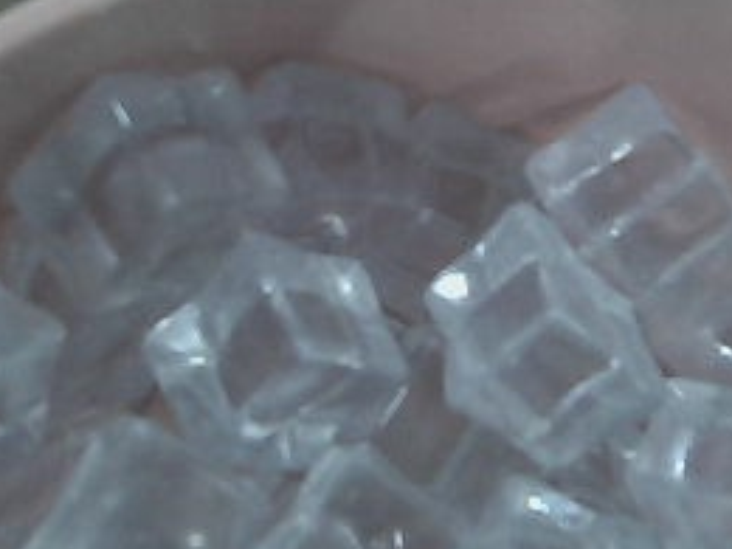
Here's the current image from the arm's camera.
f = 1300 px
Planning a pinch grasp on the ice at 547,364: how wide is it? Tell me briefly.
Approximately 31 mm.
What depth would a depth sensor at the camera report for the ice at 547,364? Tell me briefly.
Estimated at 165 mm.
